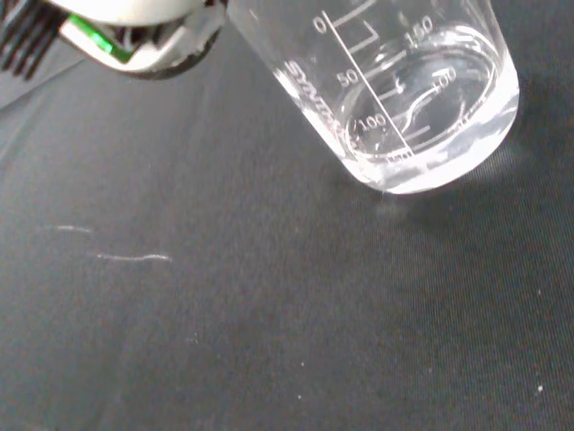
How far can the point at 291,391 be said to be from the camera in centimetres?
17.0

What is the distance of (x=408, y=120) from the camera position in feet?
0.540

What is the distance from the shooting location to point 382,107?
6.33 inches

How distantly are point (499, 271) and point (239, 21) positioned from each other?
0.326 feet

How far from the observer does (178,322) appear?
21.9 cm

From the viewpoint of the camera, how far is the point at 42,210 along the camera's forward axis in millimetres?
358

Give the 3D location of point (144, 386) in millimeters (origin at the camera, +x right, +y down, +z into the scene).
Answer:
(-55, 65, 209)

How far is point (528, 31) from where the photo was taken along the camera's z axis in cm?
20.0

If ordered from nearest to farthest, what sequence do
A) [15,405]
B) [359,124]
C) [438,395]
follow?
[438,395], [359,124], [15,405]

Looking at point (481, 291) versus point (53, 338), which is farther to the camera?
point (53, 338)

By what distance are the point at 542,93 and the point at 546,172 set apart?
33 millimetres

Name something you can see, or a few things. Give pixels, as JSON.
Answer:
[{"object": "close beaker", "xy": [404, 90]}]

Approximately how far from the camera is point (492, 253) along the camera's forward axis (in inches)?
6.21

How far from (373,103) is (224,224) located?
101 mm

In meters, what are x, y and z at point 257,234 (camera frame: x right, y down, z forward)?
(-0.013, 0.007, 0.221)

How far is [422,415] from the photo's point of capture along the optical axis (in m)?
0.143

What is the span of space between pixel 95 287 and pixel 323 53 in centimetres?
17.7

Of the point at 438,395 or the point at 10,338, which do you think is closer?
the point at 438,395
